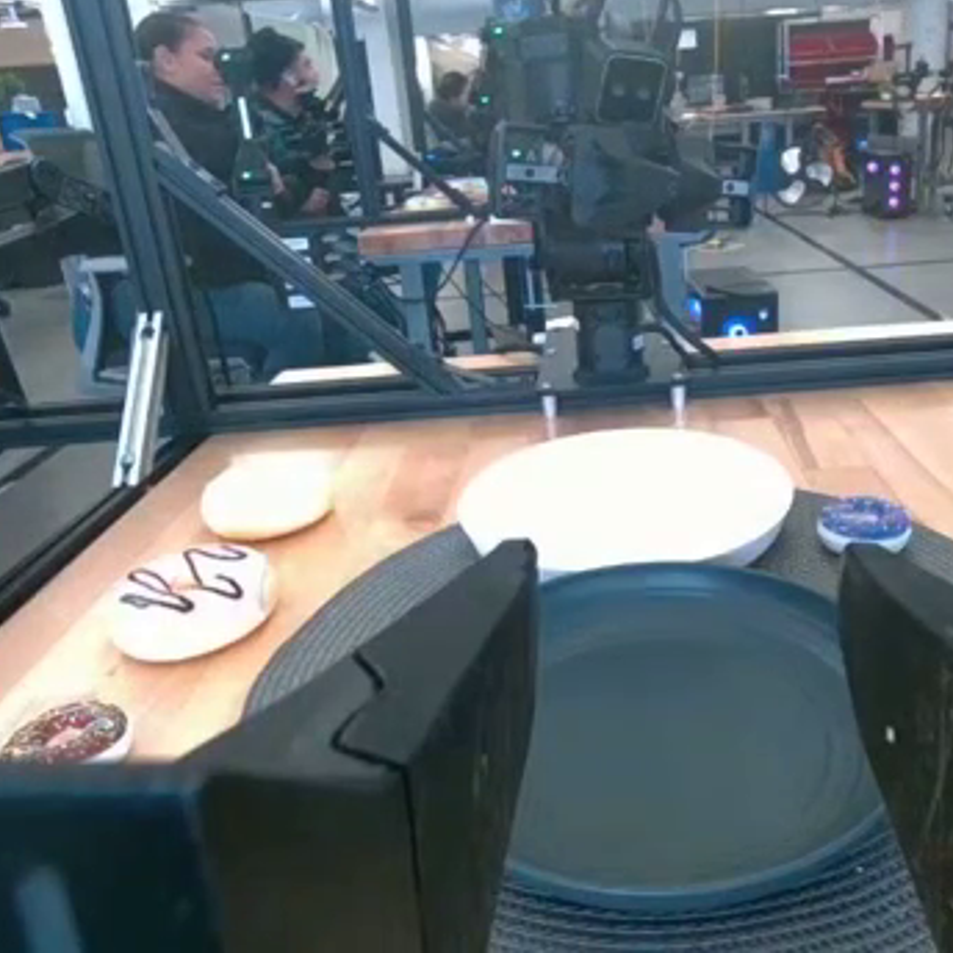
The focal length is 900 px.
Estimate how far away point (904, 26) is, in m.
3.666
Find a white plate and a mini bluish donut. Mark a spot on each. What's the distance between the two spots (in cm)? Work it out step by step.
White plate: at (621, 497), depth ≈ 55.2 cm
Mini bluish donut: at (862, 519), depth ≈ 49.7 cm
Difference across the image ≈ 13.3 cm
Depth difference = 55.2 - 49.7 = 5.5 cm
Distance = sqrt(difference across the image^2 + depth difference^2) = sqrt(13.3^2 + 5.5^2) = 14.4 cm
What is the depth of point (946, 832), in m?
0.079
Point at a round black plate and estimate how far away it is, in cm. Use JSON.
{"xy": [696, 788], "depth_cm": 32.5}
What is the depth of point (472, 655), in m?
0.077
